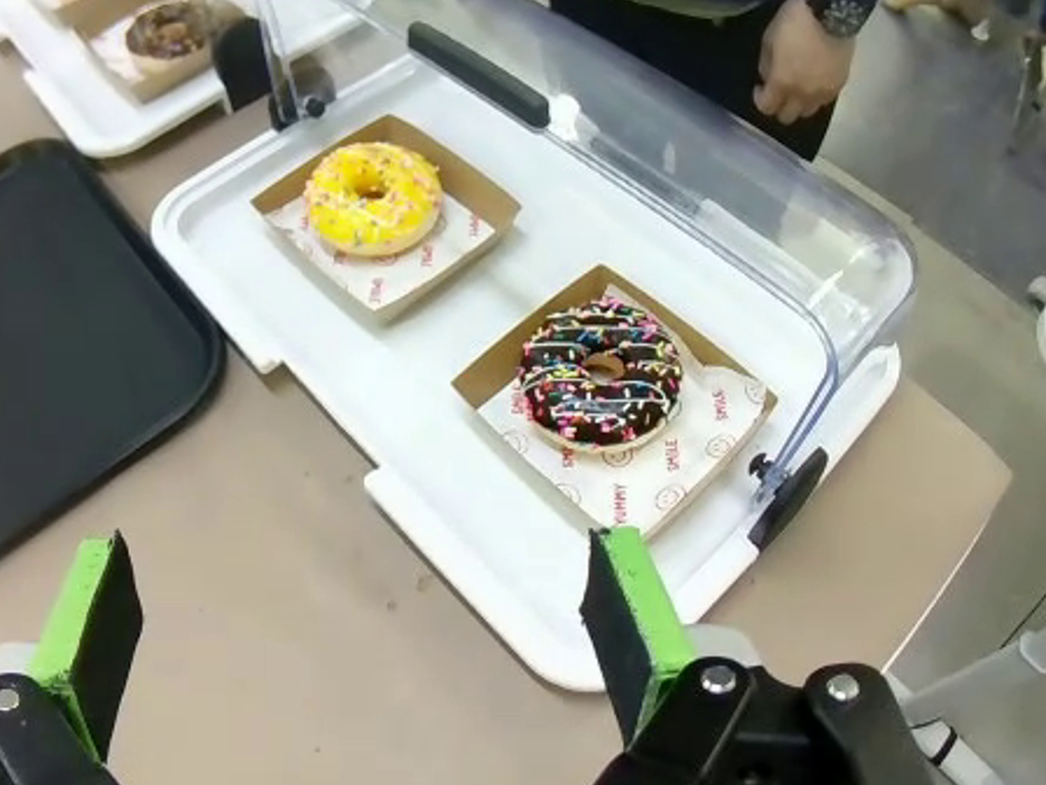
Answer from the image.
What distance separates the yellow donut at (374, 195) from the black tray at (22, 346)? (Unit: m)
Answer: 0.277 m.
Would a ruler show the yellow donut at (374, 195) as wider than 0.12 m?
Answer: No.
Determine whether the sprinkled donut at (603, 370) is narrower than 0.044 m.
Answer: No.
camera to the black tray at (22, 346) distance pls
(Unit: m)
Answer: 0.563 m.
